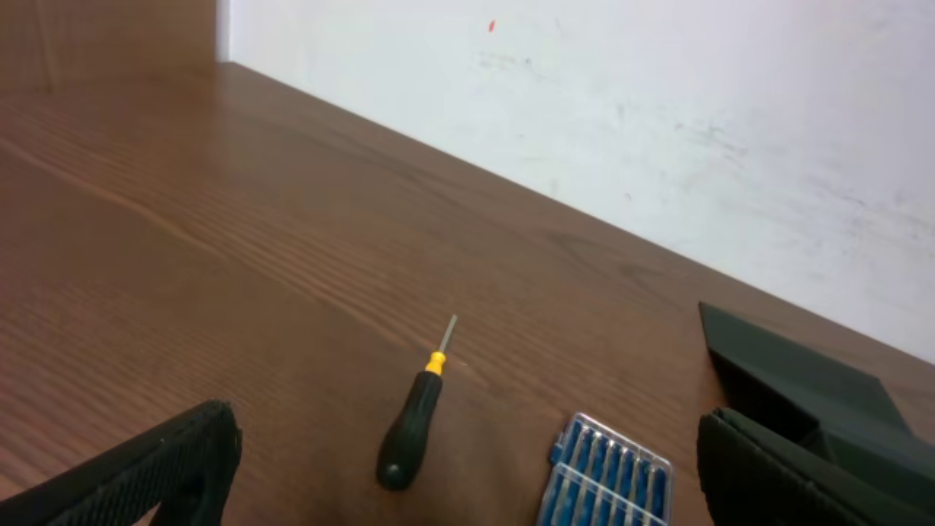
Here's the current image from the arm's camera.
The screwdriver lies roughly 17.2cm from the fingertips.
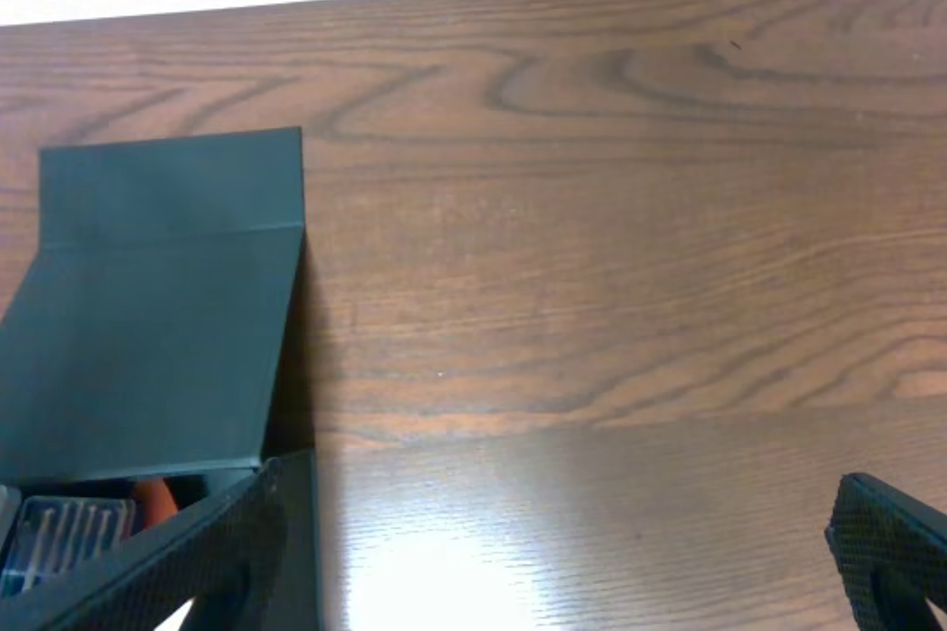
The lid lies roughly 40.7cm from the fingertips.
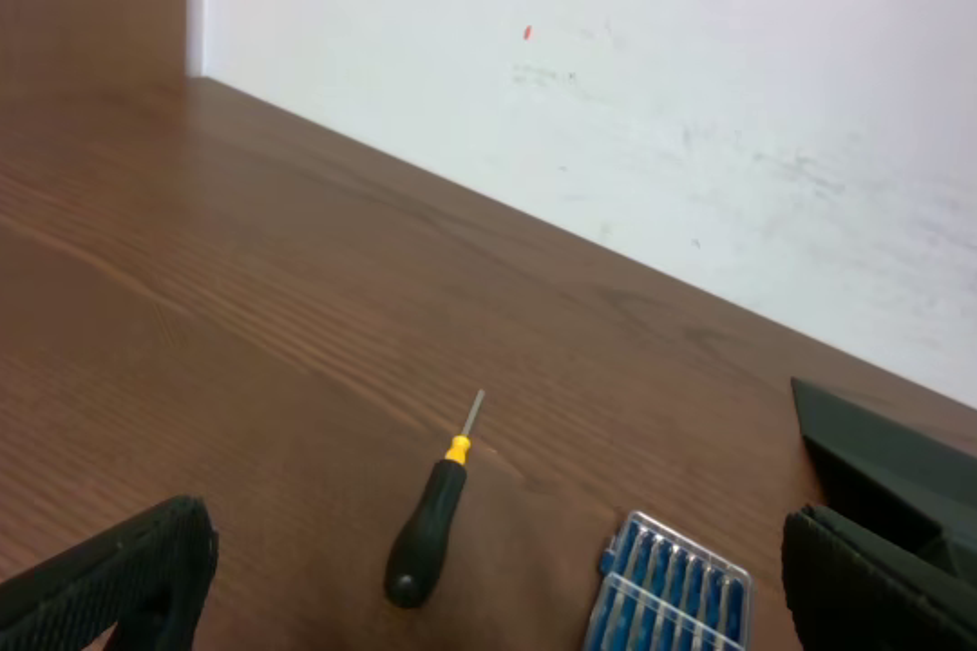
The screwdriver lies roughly 17.8cm from the fingertips.
